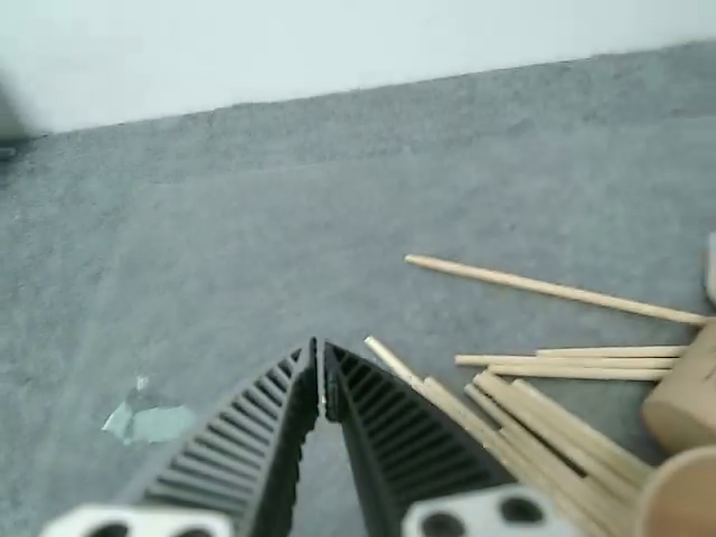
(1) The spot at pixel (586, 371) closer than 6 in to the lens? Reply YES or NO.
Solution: NO
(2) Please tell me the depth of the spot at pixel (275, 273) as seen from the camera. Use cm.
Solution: Depth: 32.9 cm.
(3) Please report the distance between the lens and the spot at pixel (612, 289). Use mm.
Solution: I'd say 292 mm.
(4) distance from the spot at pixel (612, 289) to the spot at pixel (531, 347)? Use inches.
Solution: My estimate is 2.5 in.
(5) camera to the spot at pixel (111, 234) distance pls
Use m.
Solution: About 0.373 m.
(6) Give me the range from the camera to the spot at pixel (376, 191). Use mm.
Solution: 369 mm.
